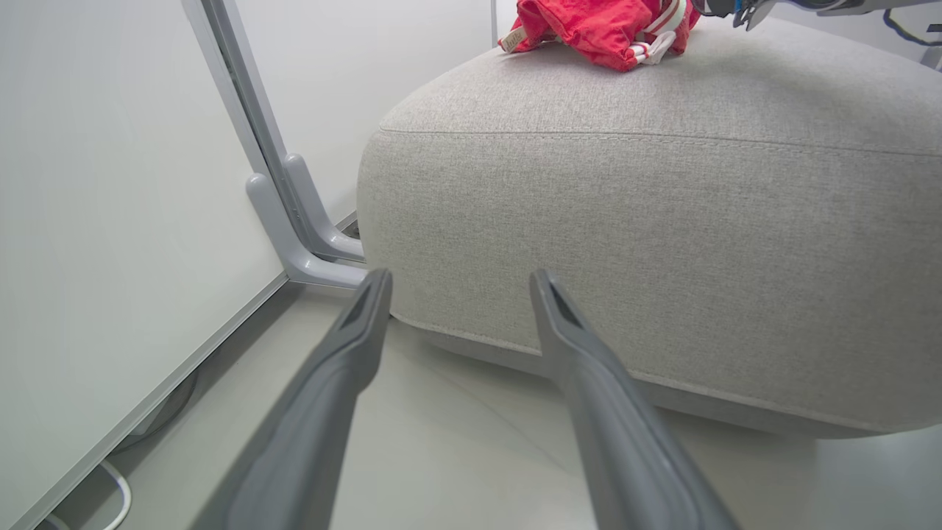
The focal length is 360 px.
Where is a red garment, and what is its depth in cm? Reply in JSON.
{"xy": [603, 26], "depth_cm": 29.4}
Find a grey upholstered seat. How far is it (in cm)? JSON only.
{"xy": [714, 181], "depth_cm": 23.6}
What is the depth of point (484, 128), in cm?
30.0
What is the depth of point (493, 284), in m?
0.339
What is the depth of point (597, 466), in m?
0.062
